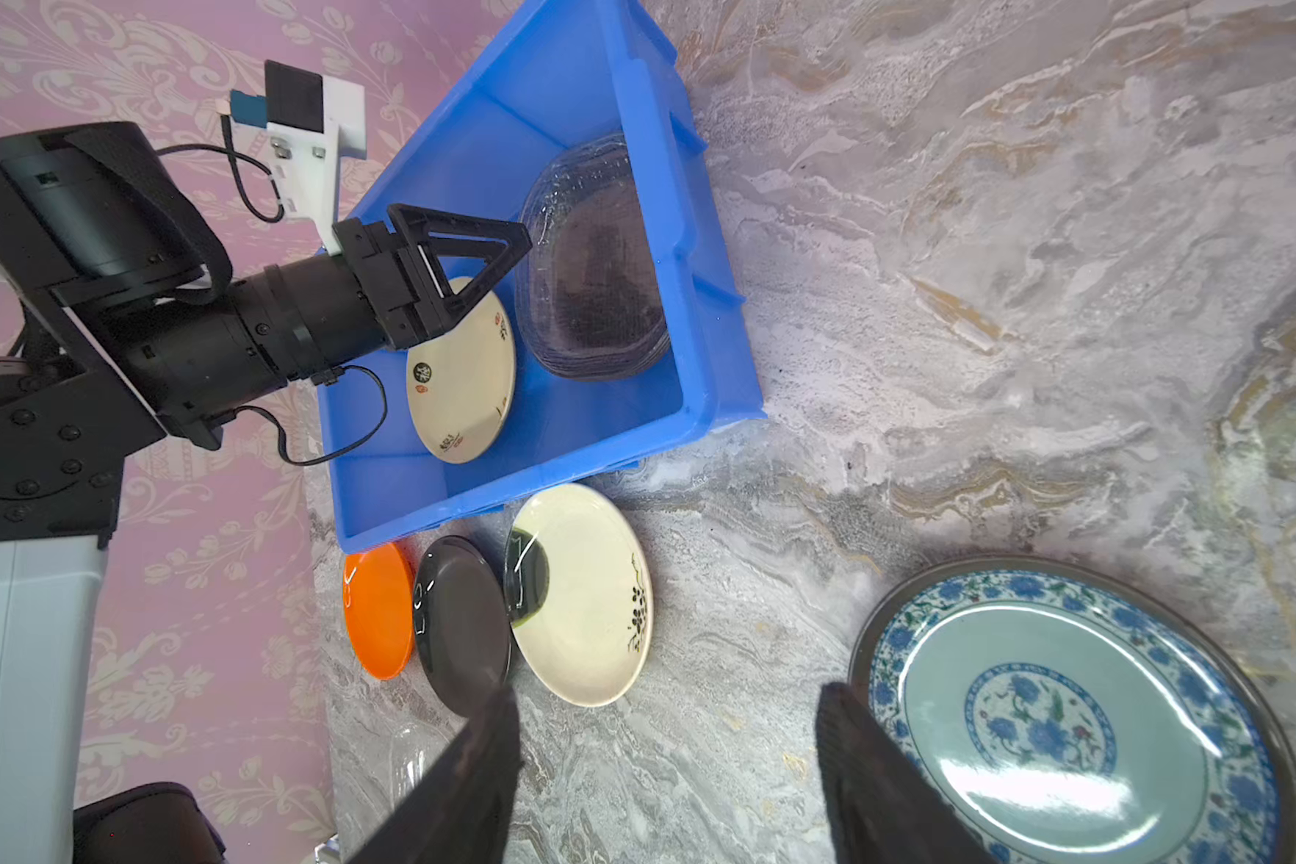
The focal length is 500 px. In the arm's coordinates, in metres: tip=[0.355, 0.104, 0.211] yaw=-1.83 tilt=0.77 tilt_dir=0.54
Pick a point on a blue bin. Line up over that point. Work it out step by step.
Blue bin: at (571, 78)
Spot straight below the gripper: (883, 551)
Error right in the image ≈ -0.167 m
Error up in the image ≈ 0.266 m
Image right, in the arm's axes = (cos(yaw), sin(yaw)) = (cos(-1.83), sin(-1.83)) = (-0.256, -0.967)
Image up, in the arm's axes = (-sin(yaw), cos(yaw)) = (0.967, -0.256)
Move = error right × image right + error up × image up = -0.167 × (-0.256, -0.967) + 0.266 × (0.967, -0.256) = (0.300, 0.093) m
New position = tip + move = (0.355, 0.104) + (0.300, 0.093) = (0.655, 0.197) m
Distance to move = √(0.300² + 0.093²) = 0.314 m
Lined up before the move (within 0.02 m)? 0.314 ≥ 0.02, so no
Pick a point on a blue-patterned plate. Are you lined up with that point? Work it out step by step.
Blue-patterned plate: at (1081, 724)
Spot straight below the gripper: (883, 551)
Error right in the image ≈ 0.079 m
Error up in the image ≈ -0.060 m
Image right, in the arm's axes = (cos(yaw), sin(yaw)) = (cos(-1.83), sin(-1.83)) = (-0.256, -0.967)
Image up, in the arm's axes = (-sin(yaw), cos(yaw)) = (0.967, -0.256)
Move = error right × image right + error up × image up = 0.079 × (-0.256, -0.967) + (-0.060) × (0.967, -0.256) = (-0.078, -0.061) m
New position = tip + move = (0.355, 0.104) + (-0.078, -0.061) = (0.277, 0.043) m
Distance to move = √((-0.078)² + (-0.061)²) = 0.099 m
Lined up (within 0.02 m)? 0.099 ≥ 0.02, so no
